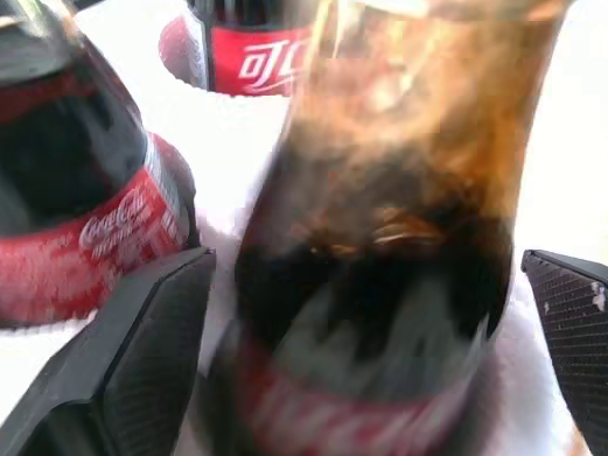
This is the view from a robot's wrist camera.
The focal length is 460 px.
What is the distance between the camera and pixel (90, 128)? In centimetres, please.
9.2 cm
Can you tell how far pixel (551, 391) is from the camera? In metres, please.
0.095 m
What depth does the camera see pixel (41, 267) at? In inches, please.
3.8 in
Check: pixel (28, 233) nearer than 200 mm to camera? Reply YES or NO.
YES
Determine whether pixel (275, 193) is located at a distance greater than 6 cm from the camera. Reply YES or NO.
YES
